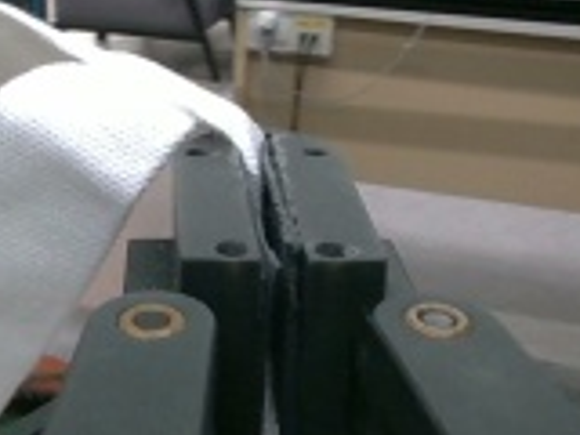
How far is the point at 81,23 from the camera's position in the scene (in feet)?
11.631

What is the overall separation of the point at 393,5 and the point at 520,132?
1.811ft

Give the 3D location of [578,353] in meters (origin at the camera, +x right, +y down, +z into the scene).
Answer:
(0.634, 0.300, 1.853)

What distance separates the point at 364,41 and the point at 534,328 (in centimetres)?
81.6

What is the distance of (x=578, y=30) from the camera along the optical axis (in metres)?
1.507

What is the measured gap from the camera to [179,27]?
3510 mm

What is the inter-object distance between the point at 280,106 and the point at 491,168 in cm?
44.8

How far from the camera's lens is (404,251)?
2210mm

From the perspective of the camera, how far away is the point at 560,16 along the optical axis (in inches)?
45.78

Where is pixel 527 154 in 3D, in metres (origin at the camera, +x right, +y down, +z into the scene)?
(0.471, -0.130, 1.639)

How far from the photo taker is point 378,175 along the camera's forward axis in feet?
5.584

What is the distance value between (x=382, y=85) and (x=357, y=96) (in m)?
0.056

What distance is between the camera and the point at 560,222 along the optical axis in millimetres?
2429

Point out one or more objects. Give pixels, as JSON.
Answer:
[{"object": "white strap", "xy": [19, 212]}]

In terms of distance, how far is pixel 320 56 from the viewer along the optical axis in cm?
159.5
